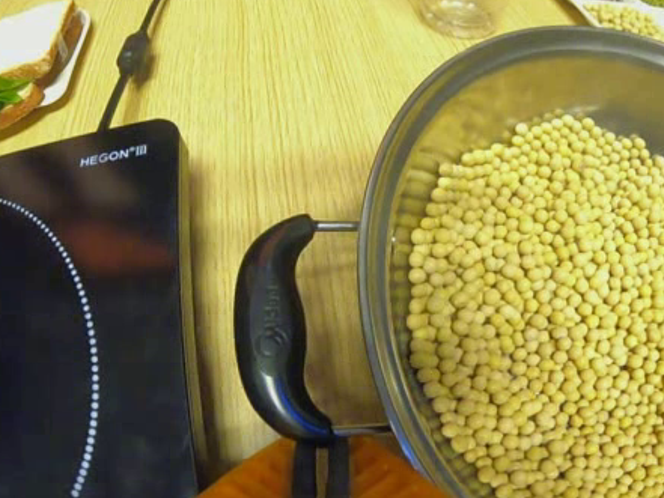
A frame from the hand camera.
What's the camera depth reading for the pot @ [633, 291]? Give it in inches.
Answer:
Its depth is about 7.6 inches.
Not the pixel distance, the real one: how far is point [67, 354] from the pot @ [633, 291]? Give it in inches.
Answer:
Straight line: 9.5 inches.
Do you think point [560, 331] or point [33, 128] is closer to the camera?
Answer:
Point [560, 331].
Pick the farther one: the light wooden table @ [271, 51] or the induction cooktop @ [0, 366].
Answer:
The light wooden table.
distance from camera to the sandwich @ [0, 71]? Give it in inches.
Answer:
Depth: 9.5 inches.
Estimate the camera's range to point [67, 354]. Give it in inches.
Answer:
Close to 6.0 inches.
I need to know which is nearer the camera, point [562, 486] or point [194, 30].
Answer:
The closer one is point [562, 486].
Which of point [357, 376] and point [401, 78] is the camera farther from?
Answer:
Point [401, 78] lies farther out.
